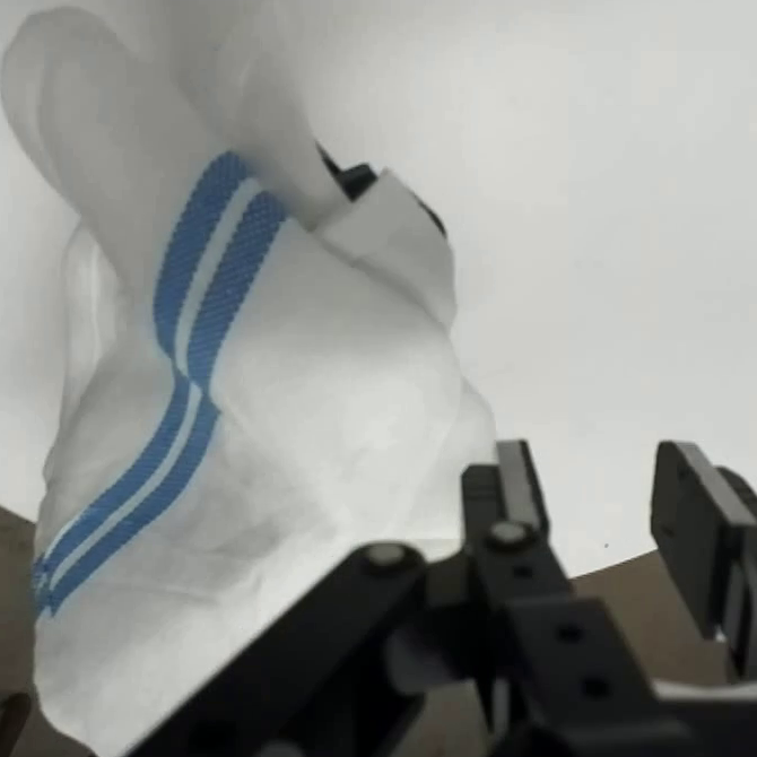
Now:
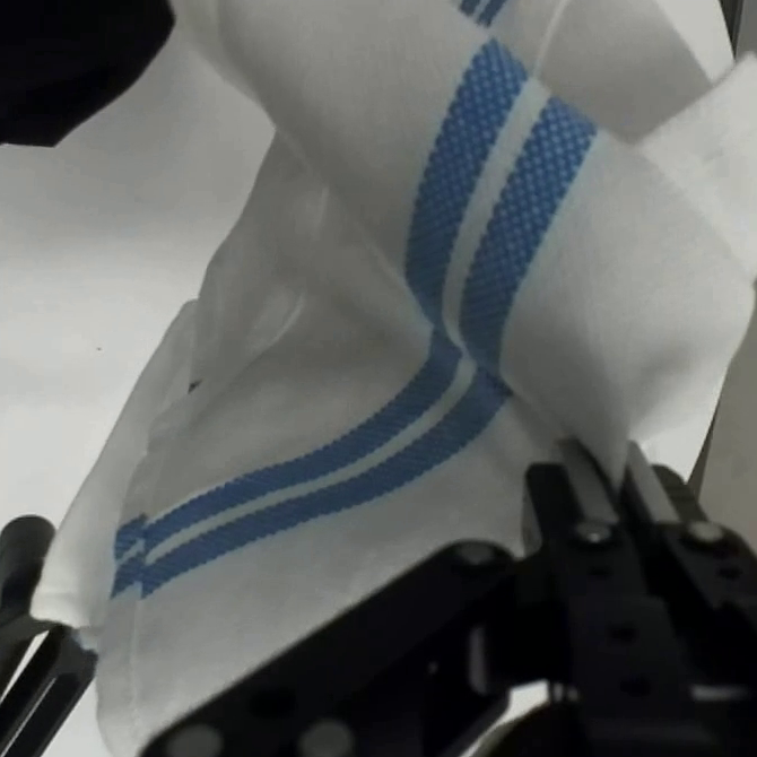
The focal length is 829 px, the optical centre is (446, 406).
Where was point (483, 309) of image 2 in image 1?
moved
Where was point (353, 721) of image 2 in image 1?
on the gripper
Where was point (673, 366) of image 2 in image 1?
moved
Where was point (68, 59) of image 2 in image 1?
out of view
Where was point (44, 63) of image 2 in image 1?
out of view
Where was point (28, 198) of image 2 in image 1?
out of view
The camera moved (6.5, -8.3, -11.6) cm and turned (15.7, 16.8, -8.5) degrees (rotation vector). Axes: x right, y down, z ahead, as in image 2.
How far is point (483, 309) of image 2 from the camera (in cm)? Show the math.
In image 1: it moved, so can't triangulate
Estimated depth ≈ 16.4 cm
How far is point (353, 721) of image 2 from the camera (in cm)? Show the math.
In image 1: it moves with the camera, so can't triangulate
Estimated depth ≈ 9.3 cm
